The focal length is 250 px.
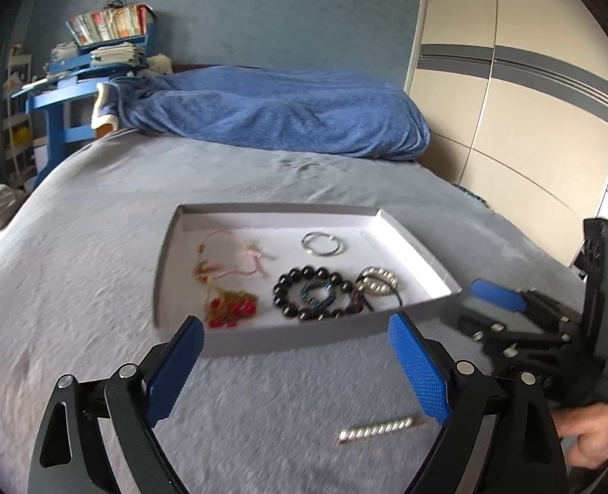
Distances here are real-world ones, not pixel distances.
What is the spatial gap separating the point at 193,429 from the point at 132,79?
1.214 meters

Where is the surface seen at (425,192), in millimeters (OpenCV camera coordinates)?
(368, -164, 694)

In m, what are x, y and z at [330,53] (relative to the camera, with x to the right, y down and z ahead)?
(0.197, -1.368, 1.406)

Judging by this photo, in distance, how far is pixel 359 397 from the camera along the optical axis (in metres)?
0.161

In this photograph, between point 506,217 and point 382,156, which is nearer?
point 382,156

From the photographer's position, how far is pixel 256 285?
24.5cm

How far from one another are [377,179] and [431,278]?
1.519 feet

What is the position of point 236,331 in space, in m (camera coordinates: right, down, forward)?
(-0.044, 0.055, 0.155)

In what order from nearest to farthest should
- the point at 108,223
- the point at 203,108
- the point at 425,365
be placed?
the point at 425,365 < the point at 108,223 < the point at 203,108

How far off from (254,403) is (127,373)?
110 millimetres

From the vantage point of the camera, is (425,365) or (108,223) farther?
(108,223)

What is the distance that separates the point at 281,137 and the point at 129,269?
0.770 m

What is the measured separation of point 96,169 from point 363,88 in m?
1.078

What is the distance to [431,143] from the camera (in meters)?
1.559

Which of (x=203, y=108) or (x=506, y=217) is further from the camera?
(x=506, y=217)

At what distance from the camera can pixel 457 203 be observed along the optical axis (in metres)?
0.674

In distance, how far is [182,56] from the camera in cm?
113.4

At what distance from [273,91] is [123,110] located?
24.28 inches

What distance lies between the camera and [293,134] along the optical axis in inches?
34.04

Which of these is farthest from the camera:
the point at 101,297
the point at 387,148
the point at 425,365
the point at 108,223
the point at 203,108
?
the point at 387,148

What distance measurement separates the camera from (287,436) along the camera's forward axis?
0.422 ft

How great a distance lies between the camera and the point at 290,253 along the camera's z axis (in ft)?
0.978

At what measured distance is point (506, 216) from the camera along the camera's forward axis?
41.52 inches
